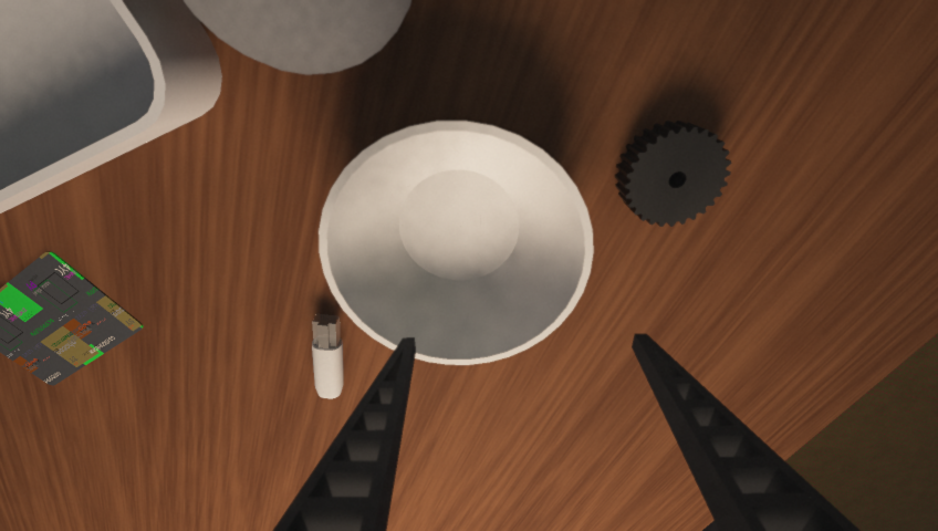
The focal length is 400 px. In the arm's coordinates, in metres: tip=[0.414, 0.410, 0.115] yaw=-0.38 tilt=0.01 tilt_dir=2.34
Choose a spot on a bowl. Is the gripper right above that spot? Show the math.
Bowl: at (456, 242)
Going straight down, the gripper lands at: (516, 297)
Error right in the image ≈ -0.027 m
Error up in the image ≈ 0.022 m
Image right, in the arm's axes = (cos(yaw), sin(yaw)) = (cos(-0.38), sin(-0.38)) = (0.929, -0.371)
Image up, in the arm's axes = (-sin(yaw), cos(yaw)) = (0.371, 0.929)
Move = error right · image right + error up · image up = -0.027 · (0.929, -0.371) + 0.022 · (0.371, 0.929) = (-0.017, 0.030) m
Goal = tip + move = (0.414, 0.410) + (-0.017, 0.030) = (0.397, 0.440) m
Distance to move = √((-0.017)² + 0.030²) = 0.034 m
Lined up (within 0.02 m)? 0.034 ≥ 0.02, so no
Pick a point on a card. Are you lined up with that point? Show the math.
Card: at (59, 320)
Going straight down, the gripper lands at: (516, 297)
Error right in the image ≈ -0.239 m
Error up in the image ≈ -0.021 m
Image right, in the arm's axes = (cos(yaw), sin(yaw)) = (cos(-0.38), sin(-0.38)) = (0.929, -0.371)
Image up, in the arm's axes = (-sin(yaw), cos(yaw)) = (0.371, 0.929)
Move = error right · image right + error up · image up = -0.239 · (0.929, -0.371) + (-0.021) · (0.371, 0.929) = (-0.230, 0.069) m
Goal = tip + move = (0.414, 0.410) + (-0.230, 0.069) = (0.184, 0.479) m
Distance to move = √((-0.230)² + 0.069²) = 0.240 m
Lined up (within 0.02 m)? 0.240 ≥ 0.02, so no
